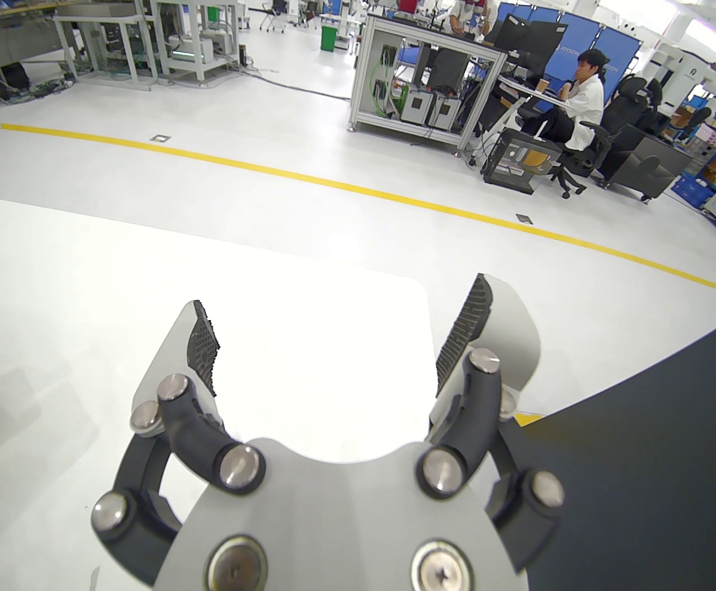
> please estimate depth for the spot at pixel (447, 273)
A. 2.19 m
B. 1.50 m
B
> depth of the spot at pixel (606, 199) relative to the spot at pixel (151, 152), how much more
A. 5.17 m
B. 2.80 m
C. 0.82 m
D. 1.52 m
C
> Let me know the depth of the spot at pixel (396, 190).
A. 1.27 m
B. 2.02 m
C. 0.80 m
B
